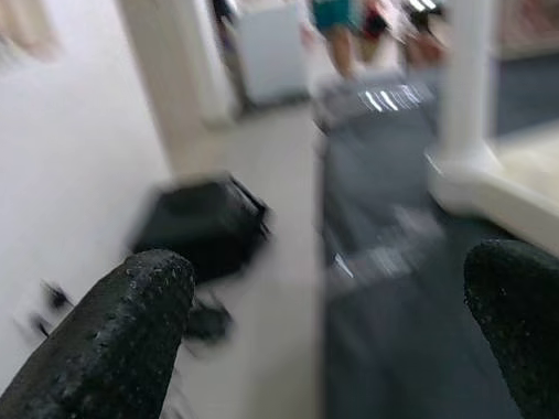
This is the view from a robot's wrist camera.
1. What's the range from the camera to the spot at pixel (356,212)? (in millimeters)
about 422 millimeters
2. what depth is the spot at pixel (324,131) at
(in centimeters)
about 65.9 centimeters
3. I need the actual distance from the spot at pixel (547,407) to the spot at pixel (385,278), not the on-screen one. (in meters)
about 0.260 meters
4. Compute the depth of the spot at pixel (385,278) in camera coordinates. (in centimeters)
about 32.7 centimeters
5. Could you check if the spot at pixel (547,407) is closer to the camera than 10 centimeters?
yes
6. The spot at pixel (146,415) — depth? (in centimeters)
about 7.2 centimeters
